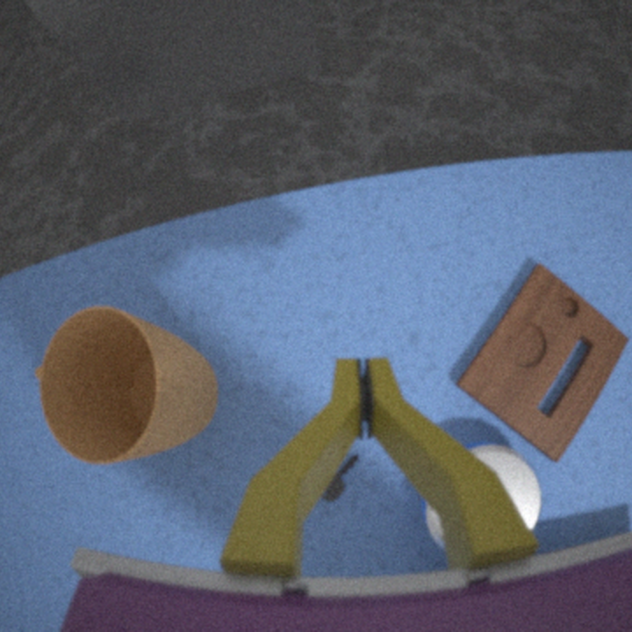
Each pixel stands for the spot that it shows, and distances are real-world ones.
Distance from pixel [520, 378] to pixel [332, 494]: 0.163 metres
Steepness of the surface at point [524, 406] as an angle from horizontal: 0°
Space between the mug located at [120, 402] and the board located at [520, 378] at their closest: 0.178 metres
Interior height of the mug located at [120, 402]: 0.104 metres
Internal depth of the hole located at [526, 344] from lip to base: 0.005 metres
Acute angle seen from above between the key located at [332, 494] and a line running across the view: 49°
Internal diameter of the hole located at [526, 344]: 0.035 metres
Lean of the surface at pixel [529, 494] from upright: 89°
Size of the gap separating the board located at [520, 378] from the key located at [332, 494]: 0.088 metres
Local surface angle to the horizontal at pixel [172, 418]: 89°
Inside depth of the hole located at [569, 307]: 0.007 metres
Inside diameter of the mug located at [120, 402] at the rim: 0.091 metres
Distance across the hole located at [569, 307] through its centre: 0.018 metres
